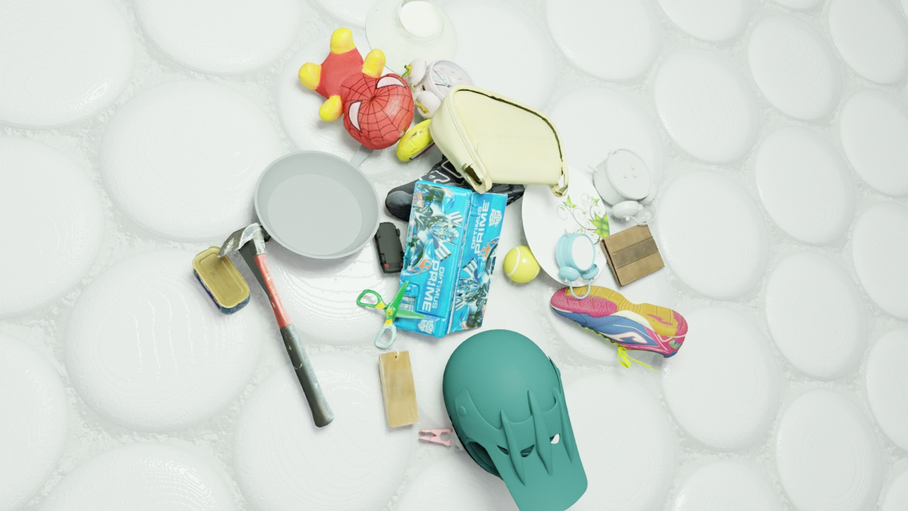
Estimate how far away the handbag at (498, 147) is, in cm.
108.0
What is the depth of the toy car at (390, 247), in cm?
109.1
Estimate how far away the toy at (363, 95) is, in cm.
108.1
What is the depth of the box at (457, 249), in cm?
105.0
